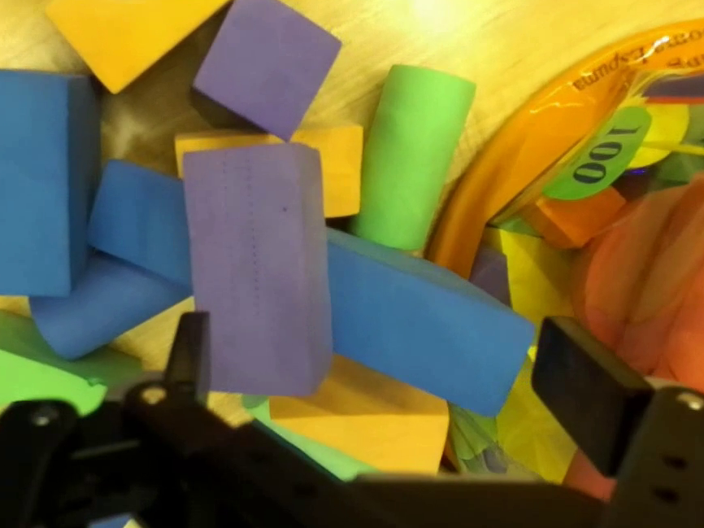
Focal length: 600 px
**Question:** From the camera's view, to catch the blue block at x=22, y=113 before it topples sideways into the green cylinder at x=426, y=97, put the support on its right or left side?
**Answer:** right

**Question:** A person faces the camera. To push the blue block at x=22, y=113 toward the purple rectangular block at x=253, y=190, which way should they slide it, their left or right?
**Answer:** left

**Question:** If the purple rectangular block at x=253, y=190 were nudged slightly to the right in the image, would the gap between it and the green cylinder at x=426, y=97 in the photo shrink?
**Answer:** yes

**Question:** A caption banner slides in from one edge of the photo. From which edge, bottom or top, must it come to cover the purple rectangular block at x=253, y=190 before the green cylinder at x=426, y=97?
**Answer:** bottom

